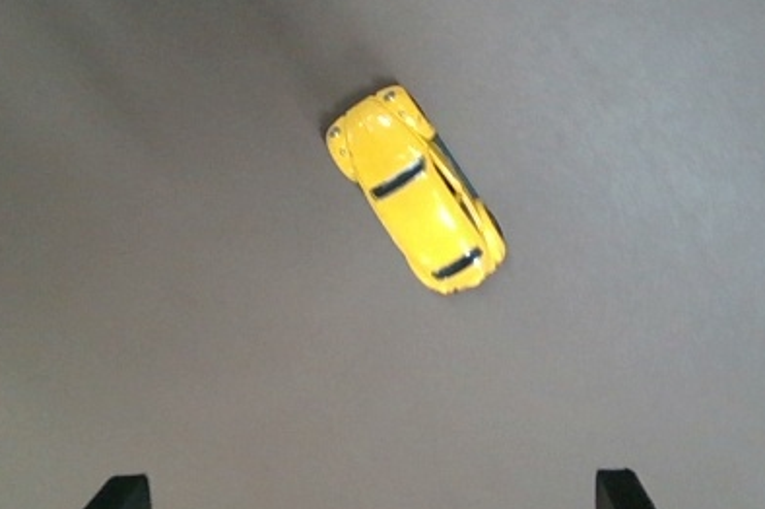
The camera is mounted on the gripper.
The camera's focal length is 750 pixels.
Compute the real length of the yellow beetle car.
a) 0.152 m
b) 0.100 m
b
